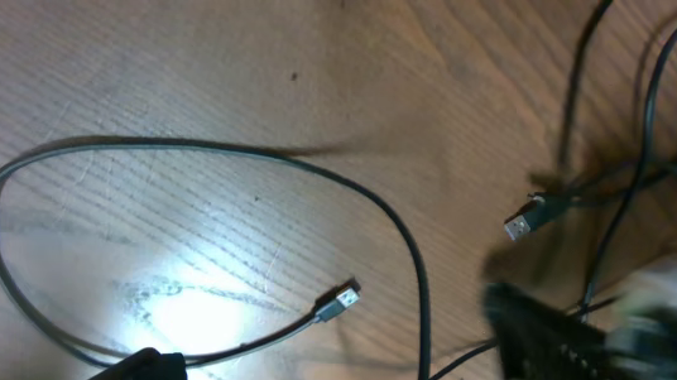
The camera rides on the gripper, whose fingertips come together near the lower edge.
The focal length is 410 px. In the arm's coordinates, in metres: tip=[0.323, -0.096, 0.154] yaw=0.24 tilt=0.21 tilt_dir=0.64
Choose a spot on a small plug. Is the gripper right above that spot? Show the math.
Small plug: pixel (342, 297)
Going straight down, the gripper lands at: (302, 184)
Error right in the image ≈ 0.023 m
Error up in the image ≈ -0.078 m
Image right, in the arm's axes = (cos(yaw), sin(yaw)) = (cos(0.24), sin(0.24)) = (0.971, 0.238)
Image up, in the arm's axes = (-sin(yaw), cos(yaw)) = (-0.238, 0.971)
Move = error right · image right + error up · image up = 0.023 · (0.971, 0.238) + (-0.078) · (-0.238, 0.971) = (0.041, -0.070) m
Target = tip + move = (0.323, -0.096) + (0.041, -0.070) = (0.364, -0.166) m
Distance to move = √(0.041² + (-0.070)²) = 0.081 m
Lined up (within 0.02 m)? 0.081 ≥ 0.02, so no
